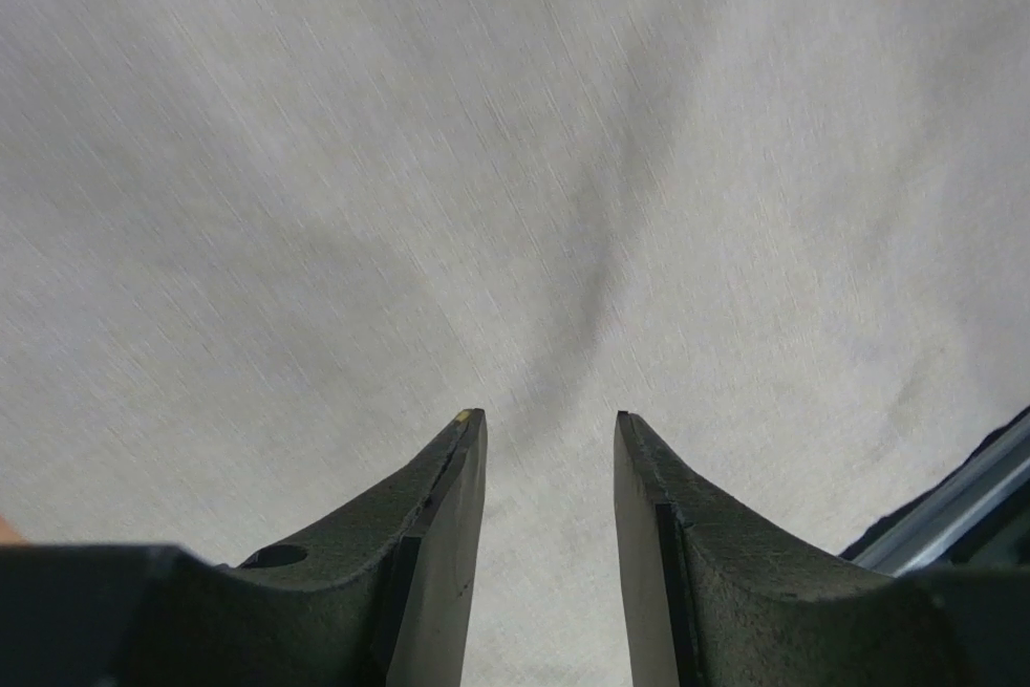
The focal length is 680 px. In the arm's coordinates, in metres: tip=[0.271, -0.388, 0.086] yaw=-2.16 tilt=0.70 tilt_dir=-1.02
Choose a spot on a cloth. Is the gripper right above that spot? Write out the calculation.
Cloth: pixel (307, 201)
Spot straight below the gripper: (472, 343)
Gap right in the image ≈ -0.047 m
Gap up in the image ≈ 0.045 m
Image right, in the arm's axes = (cos(yaw), sin(yaw)) = (cos(-2.16), sin(-2.16)) = (-0.556, -0.831)
Image up, in the arm's axes = (-sin(yaw), cos(yaw)) = (0.831, -0.556)
Move = gap right × image right + gap up × image up = -0.047 × (-0.556, -0.831) + 0.045 × (0.831, -0.556) = (0.064, 0.014) m
New position = tip + move = (0.271, -0.388) + (0.064, 0.014) = (0.335, -0.374) m
Distance to move = √(0.064² + 0.014²) = 0.066 m
Lined up (within 0.02 m)? 0.066 ≥ 0.02, so no
